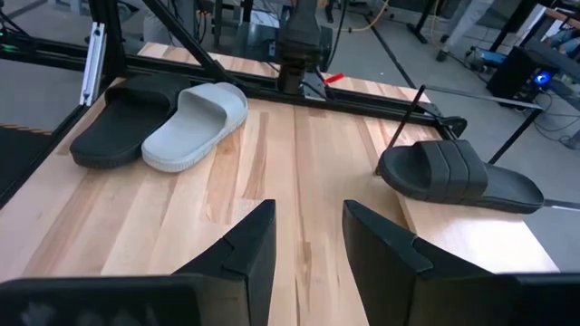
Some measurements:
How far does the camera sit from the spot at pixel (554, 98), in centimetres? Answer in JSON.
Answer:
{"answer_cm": 306.9}
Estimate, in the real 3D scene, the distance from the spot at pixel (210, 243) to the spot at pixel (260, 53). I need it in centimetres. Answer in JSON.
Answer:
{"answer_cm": 208.1}
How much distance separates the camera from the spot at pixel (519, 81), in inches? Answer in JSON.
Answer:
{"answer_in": 114.4}
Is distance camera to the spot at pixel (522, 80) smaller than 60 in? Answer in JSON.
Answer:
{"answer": false}
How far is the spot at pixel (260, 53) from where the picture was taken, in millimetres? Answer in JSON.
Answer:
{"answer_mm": 2242}
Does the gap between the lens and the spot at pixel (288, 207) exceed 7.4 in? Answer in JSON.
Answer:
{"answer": true}
